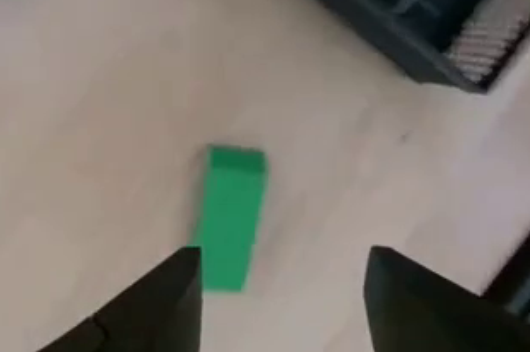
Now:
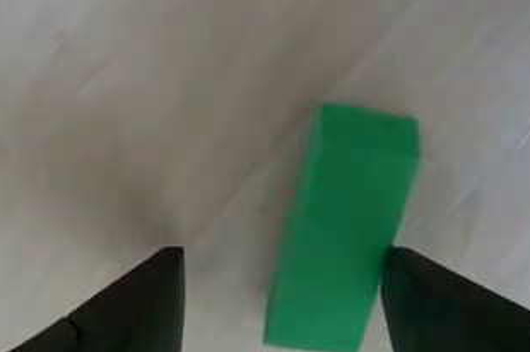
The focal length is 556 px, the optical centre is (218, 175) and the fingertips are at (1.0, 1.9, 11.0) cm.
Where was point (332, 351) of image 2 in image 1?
[227, 289]
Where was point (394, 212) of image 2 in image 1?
[257, 202]
